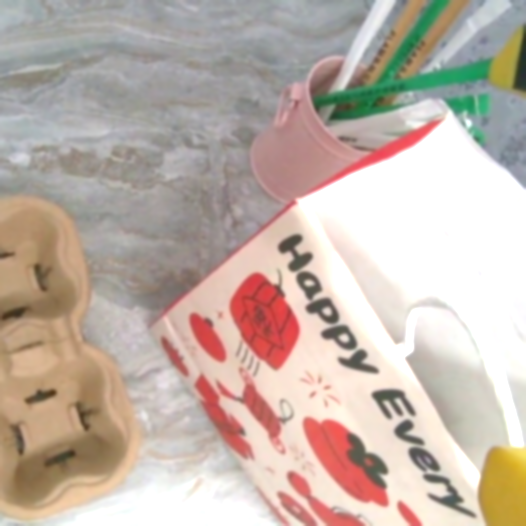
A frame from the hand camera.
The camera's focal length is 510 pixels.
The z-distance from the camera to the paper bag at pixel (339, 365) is 23 centimetres.
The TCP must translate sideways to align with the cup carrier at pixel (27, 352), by 13 centimetres to the left.
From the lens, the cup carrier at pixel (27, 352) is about 33 centimetres away.
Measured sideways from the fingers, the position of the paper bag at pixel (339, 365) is 5 centimetres to the right.
